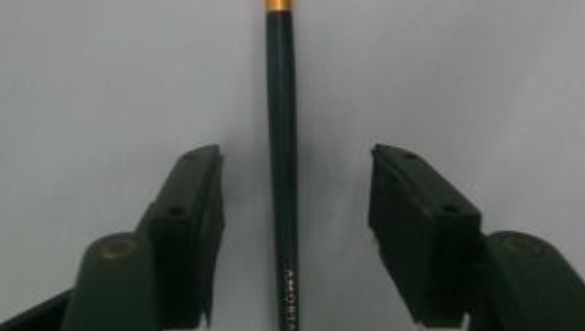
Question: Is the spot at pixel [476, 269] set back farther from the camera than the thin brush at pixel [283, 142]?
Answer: No

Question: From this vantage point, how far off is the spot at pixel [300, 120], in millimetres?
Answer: 119 mm

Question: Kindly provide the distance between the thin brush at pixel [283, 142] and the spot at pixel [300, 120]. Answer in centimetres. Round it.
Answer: 1 cm

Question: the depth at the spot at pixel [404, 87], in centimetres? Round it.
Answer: 12 cm

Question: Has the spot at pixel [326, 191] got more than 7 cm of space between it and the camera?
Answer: Yes

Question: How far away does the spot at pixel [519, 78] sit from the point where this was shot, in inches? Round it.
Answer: 5 in

